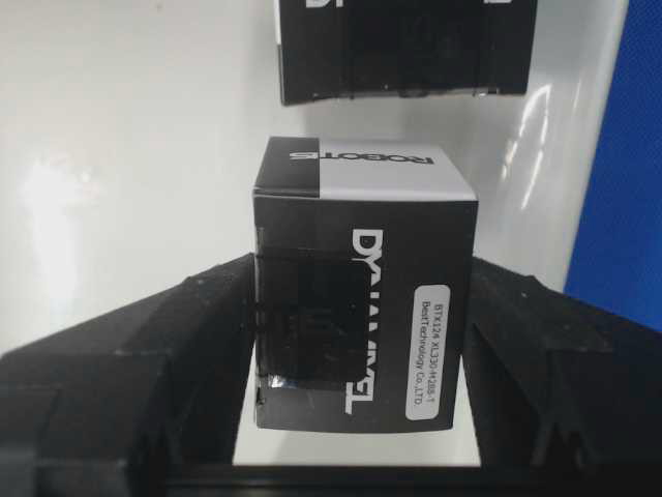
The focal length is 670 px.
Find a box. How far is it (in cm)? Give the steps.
Pixel: (366, 223)
Opposite edges: (256, 282), (467, 292)
Apparent size = sqrt((467 - 256)^2 + (292 - 282)^2) = 211 px
True size: about 4.4 cm
Distance from the camera = focal length * true size / apparent size = 670 * 4.4 / 211 = 14.0 cm
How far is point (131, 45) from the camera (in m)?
0.199
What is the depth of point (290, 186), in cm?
13.7
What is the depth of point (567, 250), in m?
0.227
